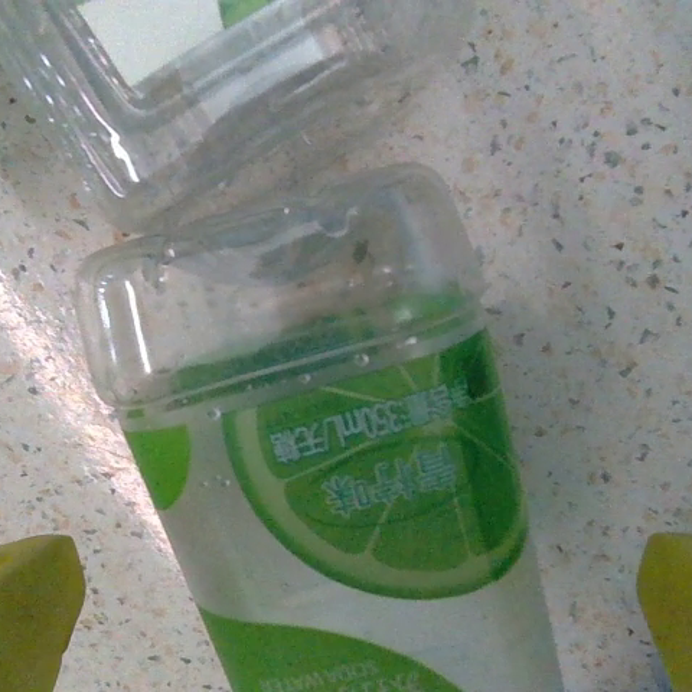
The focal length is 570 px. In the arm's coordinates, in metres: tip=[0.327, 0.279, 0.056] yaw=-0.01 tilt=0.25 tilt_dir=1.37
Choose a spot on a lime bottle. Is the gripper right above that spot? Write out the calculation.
Lime bottle: pixel (369, 490)
Where the gripper would land: (358, 561)
Offset right in the picture: about 0.001 m
Offset up in the picture: about 0.019 m
Picture right, in the arm's axes = (cos(yaw), sin(yaw)) = (cos(-0.01), sin(-0.01)) = (1.000, -0.010)
Picture up, in the arm's axes = (-sin(yaw), cos(yaw)) = (0.010, 1.000)
Move = offset right * picture right + offset up * picture up = 0.001 * (1.000, -0.010) + 0.019 * (0.010, 1.000) = (0.001, 0.019) m
New position = tip + move = (0.327, 0.279) + (0.001, 0.019) = (0.328, 0.298) m
Distance to move = sqrt(0.001^2 + 0.019^2) = 0.019 m
Lined up (within 0.02 m)? 0.019 < 0.02, so yes
